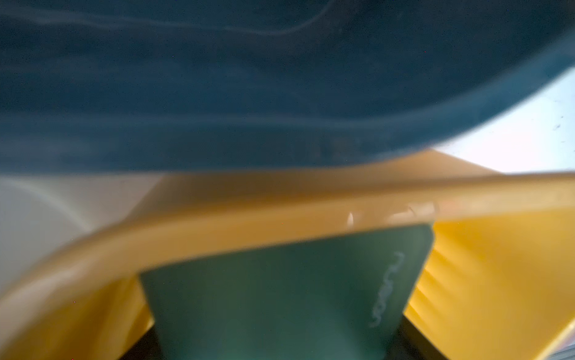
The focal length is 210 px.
**Question:** Report the depth value at pixel x=187, y=326.
**Answer:** Roughly 5.3 cm.

**Question:** Give me the direct distance from pixel x=159, y=331 to pixel x=407, y=343.
**Answer:** I'd say 7.2 cm.

**Question:** From this vantage point, how far off is pixel x=407, y=343?
**Answer:** 6.6 cm, roughly.

**Question:** What is the distance between the camera and pixel x=37, y=188?
**Answer:** Roughly 7.8 cm from the viewpoint.

